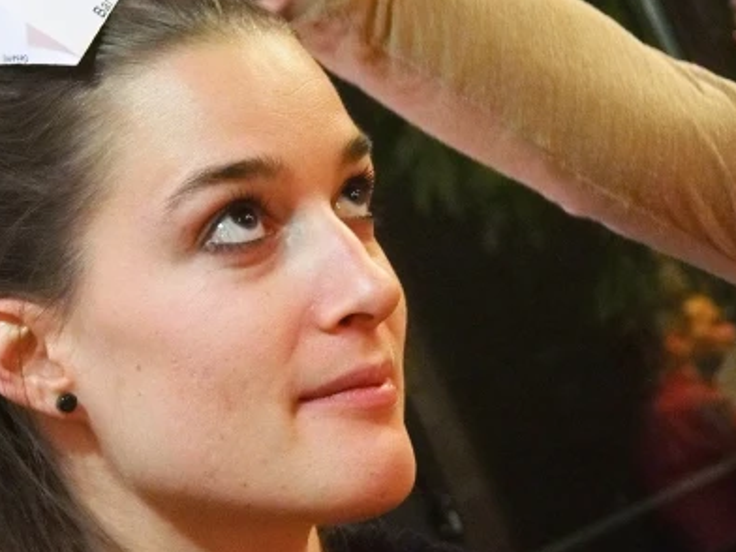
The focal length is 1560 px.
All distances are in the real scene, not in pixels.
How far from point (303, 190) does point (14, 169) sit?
0.70ft

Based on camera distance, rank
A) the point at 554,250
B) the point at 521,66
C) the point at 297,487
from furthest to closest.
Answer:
the point at 554,250 > the point at 521,66 > the point at 297,487

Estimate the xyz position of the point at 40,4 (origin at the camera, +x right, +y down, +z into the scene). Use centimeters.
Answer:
(-23, -19, 106)

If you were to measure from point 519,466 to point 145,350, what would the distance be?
5.39ft

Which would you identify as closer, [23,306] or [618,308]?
[23,306]

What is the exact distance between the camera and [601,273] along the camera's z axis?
8.62 ft

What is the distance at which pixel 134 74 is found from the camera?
3.54 feet

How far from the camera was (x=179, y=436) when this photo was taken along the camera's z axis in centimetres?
101

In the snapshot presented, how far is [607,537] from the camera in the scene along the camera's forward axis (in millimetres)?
2648

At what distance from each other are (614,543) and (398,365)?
5.54 feet

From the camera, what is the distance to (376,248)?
43.9 inches

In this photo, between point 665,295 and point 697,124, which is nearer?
point 697,124

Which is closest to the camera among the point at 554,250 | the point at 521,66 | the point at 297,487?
the point at 297,487

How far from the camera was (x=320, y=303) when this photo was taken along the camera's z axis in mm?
1024

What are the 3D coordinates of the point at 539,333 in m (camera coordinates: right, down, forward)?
(0.29, 0.10, 2.65)

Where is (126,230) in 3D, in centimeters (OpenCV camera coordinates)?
(-16, -3, 104)

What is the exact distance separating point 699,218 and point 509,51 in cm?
20

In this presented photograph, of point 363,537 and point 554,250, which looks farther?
point 554,250

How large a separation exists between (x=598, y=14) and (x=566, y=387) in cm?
143

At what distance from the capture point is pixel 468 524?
8.17 ft

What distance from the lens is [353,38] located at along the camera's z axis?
1.23 m

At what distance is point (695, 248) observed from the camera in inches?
49.2

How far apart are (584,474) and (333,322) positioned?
5.62ft
